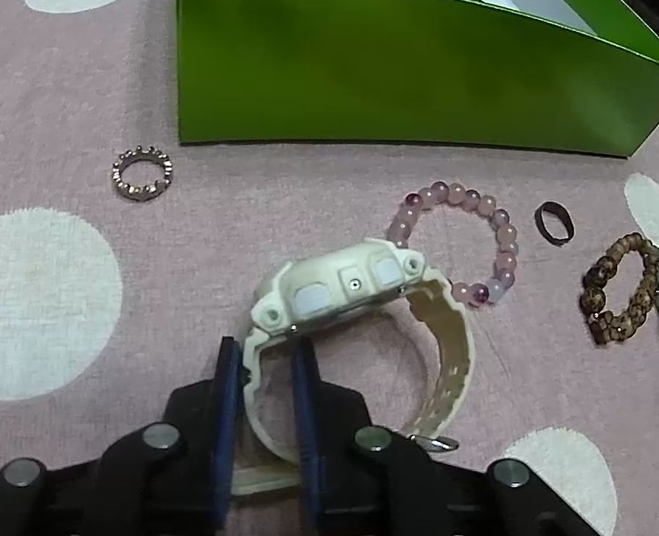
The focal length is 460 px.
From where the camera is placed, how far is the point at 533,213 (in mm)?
192

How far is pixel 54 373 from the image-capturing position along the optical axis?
112mm

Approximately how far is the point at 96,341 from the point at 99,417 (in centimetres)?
2.3

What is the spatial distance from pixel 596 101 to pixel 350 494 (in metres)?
0.21

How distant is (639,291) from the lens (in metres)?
0.18

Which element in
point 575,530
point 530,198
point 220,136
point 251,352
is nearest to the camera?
point 575,530

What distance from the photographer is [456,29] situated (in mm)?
138

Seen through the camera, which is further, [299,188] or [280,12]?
[299,188]

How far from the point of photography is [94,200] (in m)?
0.14

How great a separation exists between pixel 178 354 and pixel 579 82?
19.8 centimetres

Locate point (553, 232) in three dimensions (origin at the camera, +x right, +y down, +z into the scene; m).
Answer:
(0.104, -0.015, 0.190)

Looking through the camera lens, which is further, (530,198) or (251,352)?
(530,198)

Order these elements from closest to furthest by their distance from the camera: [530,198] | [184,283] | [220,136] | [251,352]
[251,352], [184,283], [220,136], [530,198]

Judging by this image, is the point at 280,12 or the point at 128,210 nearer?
the point at 280,12

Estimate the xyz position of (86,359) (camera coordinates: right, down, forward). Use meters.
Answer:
(-0.069, 0.028, 0.117)

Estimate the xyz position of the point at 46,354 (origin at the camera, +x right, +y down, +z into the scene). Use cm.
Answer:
(-8.2, 2.7, 11.3)

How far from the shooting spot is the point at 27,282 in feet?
0.40

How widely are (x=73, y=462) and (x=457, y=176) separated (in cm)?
17.9

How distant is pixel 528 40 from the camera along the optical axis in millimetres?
146

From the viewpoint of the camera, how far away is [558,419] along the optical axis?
0.15 meters

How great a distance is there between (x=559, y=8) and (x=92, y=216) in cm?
34.0

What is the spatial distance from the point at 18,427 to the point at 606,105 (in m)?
0.28

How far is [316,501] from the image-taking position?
0.07 metres
